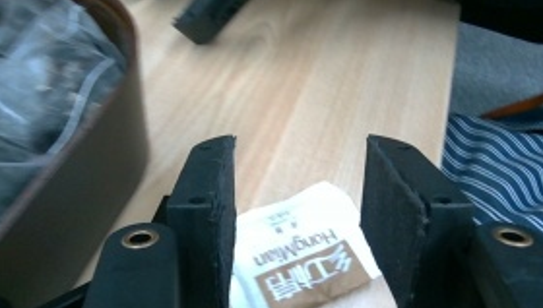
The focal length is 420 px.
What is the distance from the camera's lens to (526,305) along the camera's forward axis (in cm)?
5.6

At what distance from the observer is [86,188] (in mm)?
135

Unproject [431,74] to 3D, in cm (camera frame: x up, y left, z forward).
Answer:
(4.8, -9.8, 26.1)

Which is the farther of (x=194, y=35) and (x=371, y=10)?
(x=371, y=10)

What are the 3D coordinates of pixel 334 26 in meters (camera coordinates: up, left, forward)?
(0.081, -0.040, 0.273)

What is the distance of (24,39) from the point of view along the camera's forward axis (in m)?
0.147

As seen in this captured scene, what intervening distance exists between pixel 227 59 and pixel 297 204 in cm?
9.7

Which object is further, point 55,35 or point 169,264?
point 55,35

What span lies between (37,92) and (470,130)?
0.868 feet

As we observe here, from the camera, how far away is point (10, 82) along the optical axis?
0.136m

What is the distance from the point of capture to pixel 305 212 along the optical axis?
188 mm

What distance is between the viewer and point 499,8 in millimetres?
313

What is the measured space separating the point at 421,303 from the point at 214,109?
15.6 centimetres

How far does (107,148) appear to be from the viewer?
141 mm

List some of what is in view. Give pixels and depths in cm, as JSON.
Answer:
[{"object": "sachet", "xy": [301, 258], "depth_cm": 17.4}]

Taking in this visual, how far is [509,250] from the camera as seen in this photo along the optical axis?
6.8cm

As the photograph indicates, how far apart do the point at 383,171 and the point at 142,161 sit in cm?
11.5

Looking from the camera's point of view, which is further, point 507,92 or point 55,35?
point 507,92
